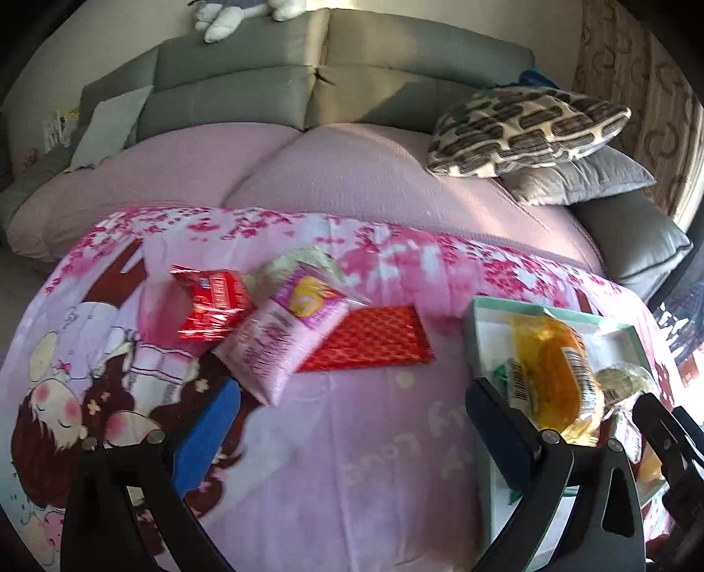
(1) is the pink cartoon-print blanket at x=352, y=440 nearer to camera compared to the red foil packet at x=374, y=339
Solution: Yes
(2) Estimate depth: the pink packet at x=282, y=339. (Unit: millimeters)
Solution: Around 171 millimeters.
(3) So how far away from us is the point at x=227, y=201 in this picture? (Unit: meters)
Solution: Close to 0.403 meters.
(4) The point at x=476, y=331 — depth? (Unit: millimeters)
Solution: The camera is 195 millimeters from the point at x=476, y=331.
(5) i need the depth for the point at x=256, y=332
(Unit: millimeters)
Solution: The depth is 174 millimeters.
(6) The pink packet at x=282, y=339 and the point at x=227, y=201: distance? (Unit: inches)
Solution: It comes to 13.6 inches.
